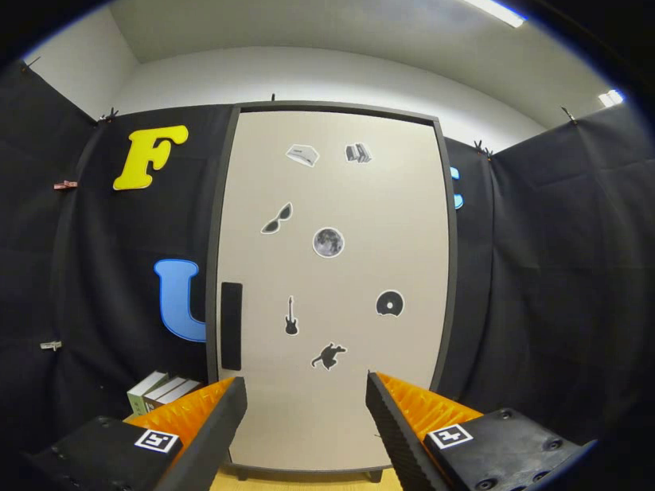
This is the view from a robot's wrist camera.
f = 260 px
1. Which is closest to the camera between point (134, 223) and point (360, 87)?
point (134, 223)
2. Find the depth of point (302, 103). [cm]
approx. 39.4 cm
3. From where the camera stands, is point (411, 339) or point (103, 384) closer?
point (411, 339)
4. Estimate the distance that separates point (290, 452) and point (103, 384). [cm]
approx. 87.5 cm
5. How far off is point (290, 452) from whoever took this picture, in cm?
approx. 31.6 cm
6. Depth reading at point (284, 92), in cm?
approx. 99.2 cm
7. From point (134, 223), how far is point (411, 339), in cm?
approx. 91.9 cm
